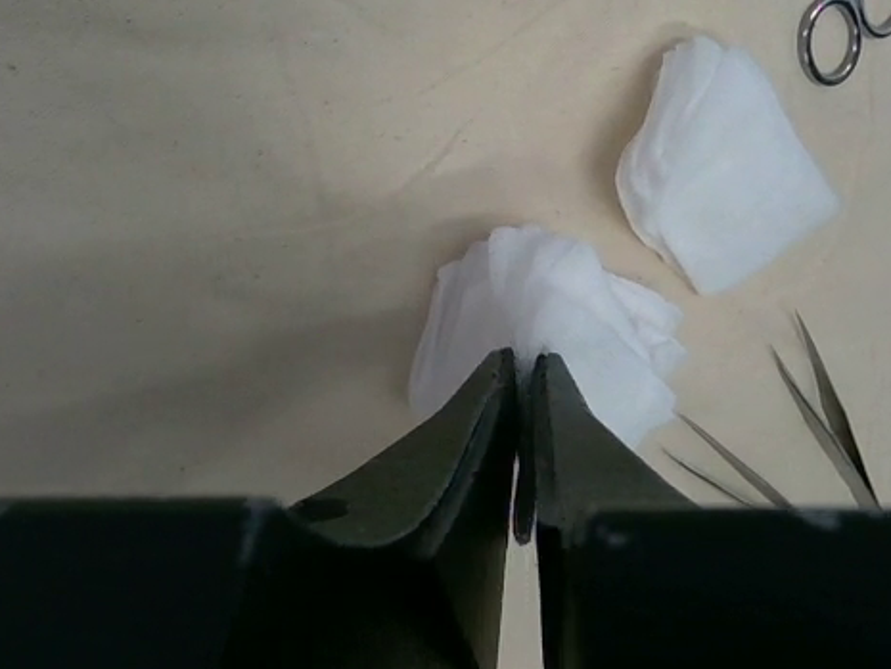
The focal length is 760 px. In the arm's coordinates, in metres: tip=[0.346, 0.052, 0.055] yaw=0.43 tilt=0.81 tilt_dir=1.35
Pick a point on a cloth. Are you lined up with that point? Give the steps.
Cloth: at (721, 186)
Spot straight below the gripper: (473, 331)
Gap right in the image ≈ 0.076 m
Gap up in the image ≈ 0.026 m
Image right, in the arm's axes = (cos(yaw), sin(yaw)) = (cos(0.43), sin(0.43)) = (0.909, 0.417)
Image up, in the arm's axes = (-sin(yaw), cos(yaw)) = (-0.417, 0.909)
Move = gap right × image right + gap up × image up = 0.076 × (0.909, 0.417) + 0.026 × (-0.417, 0.909) = (0.058, 0.055) m
Goal = tip + move = (0.346, 0.052) + (0.058, 0.055) = (0.404, 0.107) m
Distance to move = √(0.058² + 0.055²) = 0.080 m
Lined up (within 0.02 m)? 0.080 ≥ 0.02, so no
